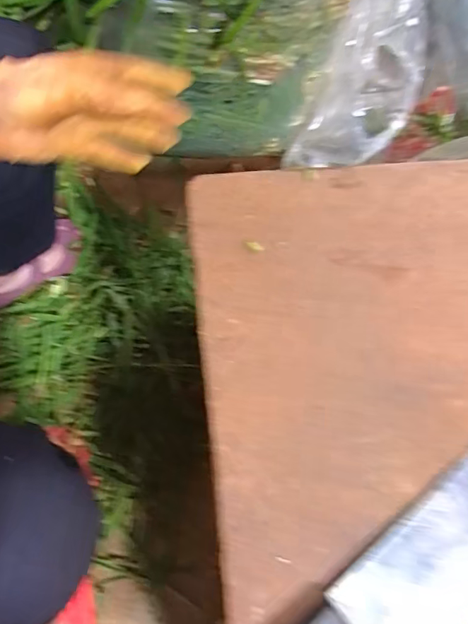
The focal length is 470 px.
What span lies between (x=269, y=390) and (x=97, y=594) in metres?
0.467

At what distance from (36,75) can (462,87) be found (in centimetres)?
74.0

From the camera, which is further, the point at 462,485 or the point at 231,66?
the point at 231,66

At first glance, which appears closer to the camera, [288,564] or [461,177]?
[288,564]

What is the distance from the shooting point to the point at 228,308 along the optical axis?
0.412 meters

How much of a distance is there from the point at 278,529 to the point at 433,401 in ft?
0.523

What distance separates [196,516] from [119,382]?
0.216 meters

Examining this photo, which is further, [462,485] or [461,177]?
[461,177]

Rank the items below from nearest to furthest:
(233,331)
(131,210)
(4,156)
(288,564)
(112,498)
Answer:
(4,156)
(288,564)
(233,331)
(112,498)
(131,210)

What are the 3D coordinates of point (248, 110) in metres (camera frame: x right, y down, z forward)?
(0.017, -0.299, 0.686)

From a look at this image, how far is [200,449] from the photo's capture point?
718 mm

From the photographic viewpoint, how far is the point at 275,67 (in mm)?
616

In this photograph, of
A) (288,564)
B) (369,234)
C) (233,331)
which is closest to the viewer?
(288,564)

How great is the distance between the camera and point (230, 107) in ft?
2.185

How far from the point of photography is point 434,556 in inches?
15.02

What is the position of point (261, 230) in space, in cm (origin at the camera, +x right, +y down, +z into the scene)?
(2.1, -7.7, 43.8)

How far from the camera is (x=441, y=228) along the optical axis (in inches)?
18.28

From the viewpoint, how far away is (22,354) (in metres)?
0.701

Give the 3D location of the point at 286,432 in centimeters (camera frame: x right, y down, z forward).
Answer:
(3.5, 9.0, 38.9)

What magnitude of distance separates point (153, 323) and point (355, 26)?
549mm

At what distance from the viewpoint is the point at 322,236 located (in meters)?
0.445

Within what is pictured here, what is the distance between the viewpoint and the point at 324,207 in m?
0.454

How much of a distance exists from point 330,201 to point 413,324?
0.425 ft
